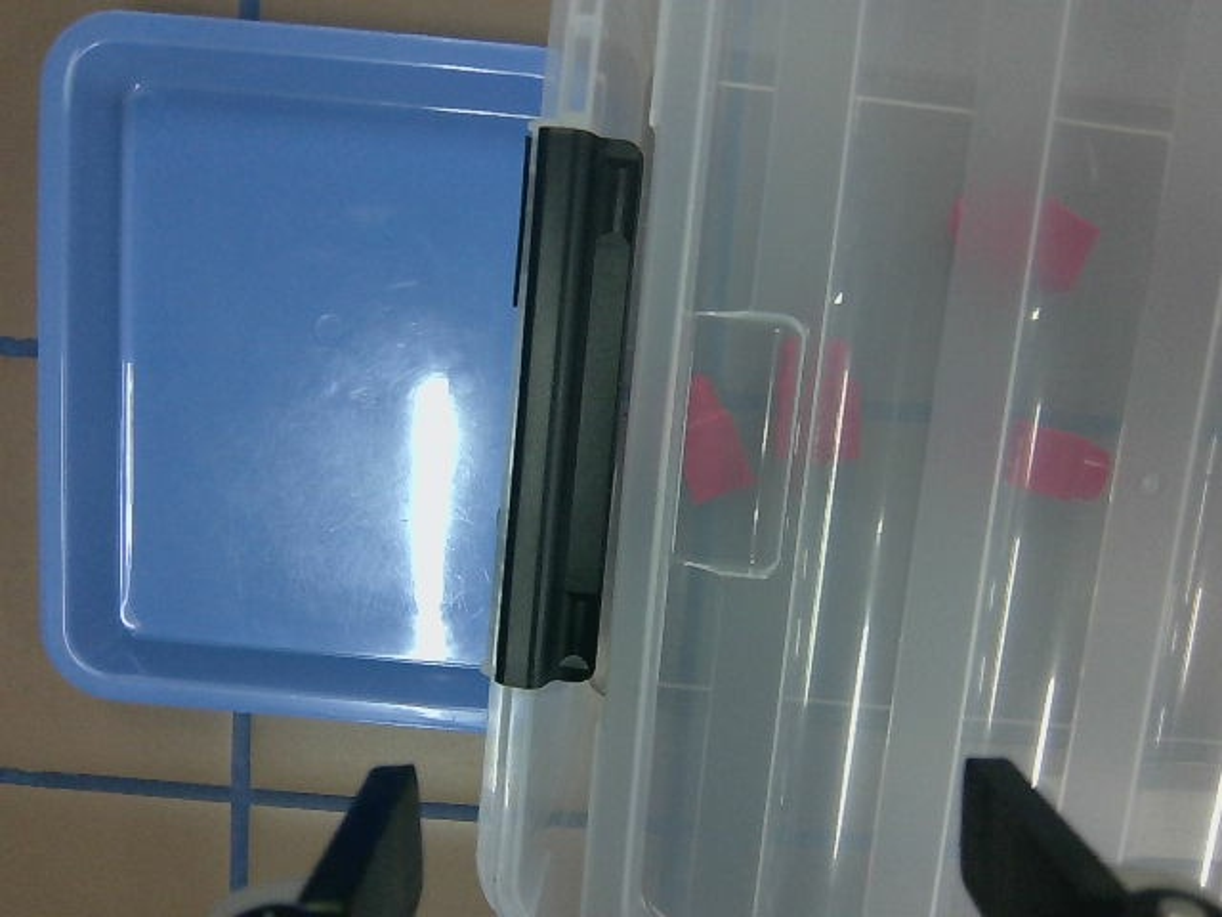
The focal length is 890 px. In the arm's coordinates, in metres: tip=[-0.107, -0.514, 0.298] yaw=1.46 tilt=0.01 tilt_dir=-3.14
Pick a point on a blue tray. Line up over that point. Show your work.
Blue tray: at (277, 325)
Going straight down, the gripper lands at: (645, 514)
Gap right in the picture ~ -0.183 m
Gap up in the picture ~ 0.101 m
Picture right, in the arm's axes = (cos(yaw), sin(yaw)) = (cos(1.46), sin(1.46)) = (0.111, 0.994)
Picture up, in the arm's axes = (-sin(yaw), cos(yaw)) = (-0.994, 0.111)
Move = gap right * picture right + gap up * picture up = -0.183 * (0.111, 0.994) + 0.101 * (-0.994, 0.111) = (-0.121, -0.171) m
Goal = tip + move = (-0.107, -0.514) + (-0.121, -0.171) = (-0.228, -0.685) m
Distance to move = sqrt((-0.121)**2 + (-0.171)**2) = 0.209 m
Lined up before moving (within 0.02 m)? 0.209 >= 0.02, so no
